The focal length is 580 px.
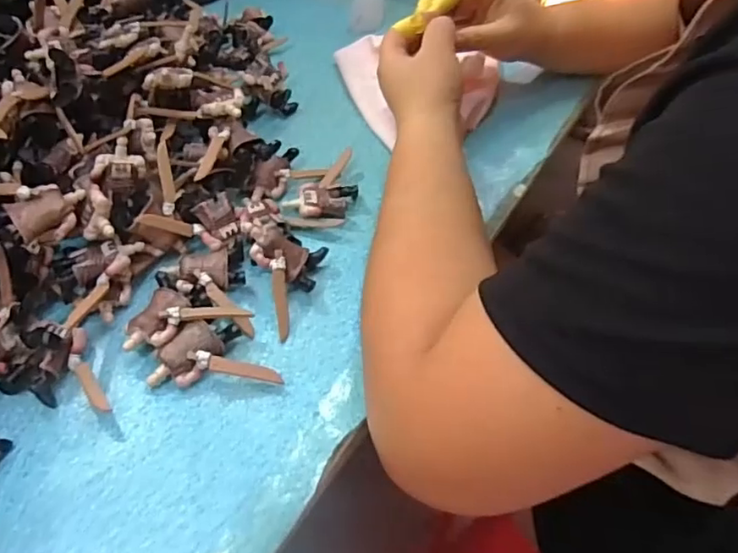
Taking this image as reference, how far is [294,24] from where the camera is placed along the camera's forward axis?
24.44 inches

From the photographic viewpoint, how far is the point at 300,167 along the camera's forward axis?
48.2cm

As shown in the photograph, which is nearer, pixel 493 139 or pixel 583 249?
pixel 583 249

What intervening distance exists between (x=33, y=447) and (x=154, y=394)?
0.233ft

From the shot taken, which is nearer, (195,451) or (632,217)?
(632,217)

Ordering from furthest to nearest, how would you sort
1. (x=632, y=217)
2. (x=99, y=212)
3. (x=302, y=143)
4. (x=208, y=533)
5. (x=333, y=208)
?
(x=302, y=143) → (x=333, y=208) → (x=99, y=212) → (x=208, y=533) → (x=632, y=217)

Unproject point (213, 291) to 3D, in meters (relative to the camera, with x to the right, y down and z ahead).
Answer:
(-0.103, 0.009, 0.371)

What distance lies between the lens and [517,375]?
27.6cm

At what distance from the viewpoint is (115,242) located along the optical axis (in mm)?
367

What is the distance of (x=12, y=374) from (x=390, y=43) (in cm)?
36.4

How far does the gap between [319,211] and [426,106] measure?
0.356 feet

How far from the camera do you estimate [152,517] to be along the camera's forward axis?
29.9cm

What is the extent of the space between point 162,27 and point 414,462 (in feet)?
1.346

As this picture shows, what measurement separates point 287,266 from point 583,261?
0.605 feet

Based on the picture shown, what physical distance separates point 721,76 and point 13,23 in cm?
44.6

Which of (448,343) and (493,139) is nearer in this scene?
(448,343)

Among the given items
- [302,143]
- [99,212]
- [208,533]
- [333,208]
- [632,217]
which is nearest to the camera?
[632,217]

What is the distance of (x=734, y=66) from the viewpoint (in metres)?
0.249

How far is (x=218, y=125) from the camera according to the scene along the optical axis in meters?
0.433

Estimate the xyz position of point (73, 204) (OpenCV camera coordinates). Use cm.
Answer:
(-18.8, -4.5, 33.8)

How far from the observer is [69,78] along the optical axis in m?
0.363

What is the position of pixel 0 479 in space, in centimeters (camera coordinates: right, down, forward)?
(-20.0, 11.0, 29.8)

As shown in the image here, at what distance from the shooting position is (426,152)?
1.313 feet
